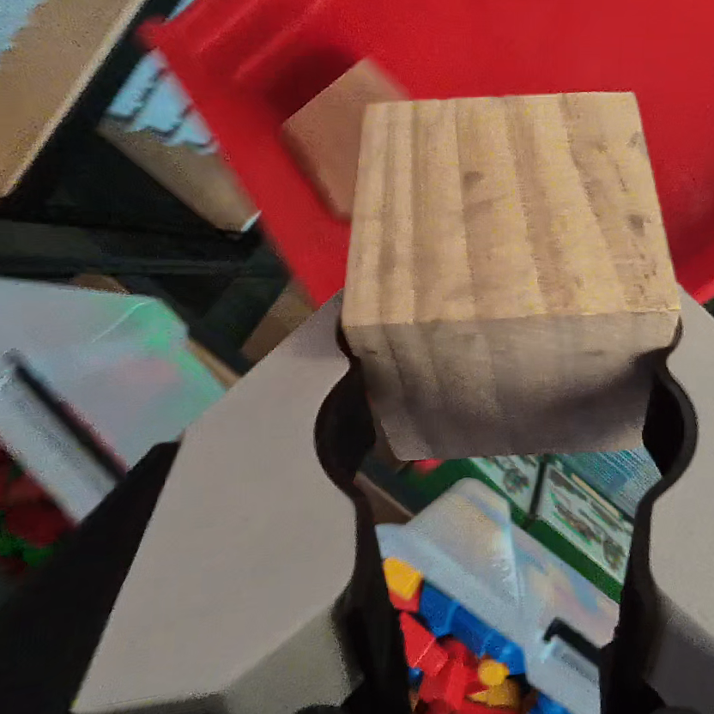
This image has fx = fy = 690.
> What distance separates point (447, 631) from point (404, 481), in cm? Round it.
About 33 centimetres.
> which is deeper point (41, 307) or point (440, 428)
Point (41, 307).
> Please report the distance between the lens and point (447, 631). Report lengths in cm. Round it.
About 64 centimetres.
